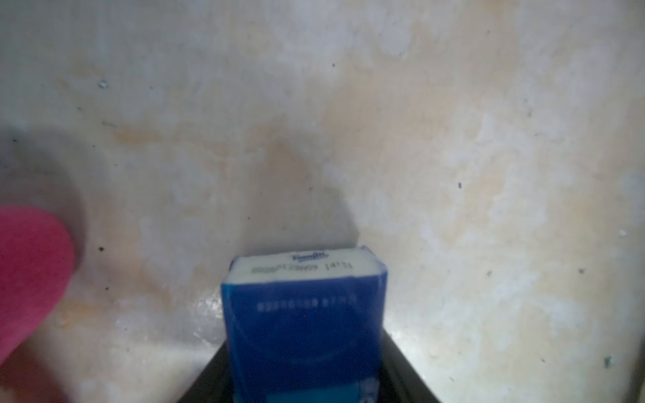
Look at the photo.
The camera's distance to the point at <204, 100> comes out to 8.3 cm.
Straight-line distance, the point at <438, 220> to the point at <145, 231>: 12.0 cm.
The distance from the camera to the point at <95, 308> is 9.1 cm.
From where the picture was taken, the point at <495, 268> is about 10.1 cm away.
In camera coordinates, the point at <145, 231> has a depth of 8.8 cm.
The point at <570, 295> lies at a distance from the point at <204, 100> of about 18.0 cm.
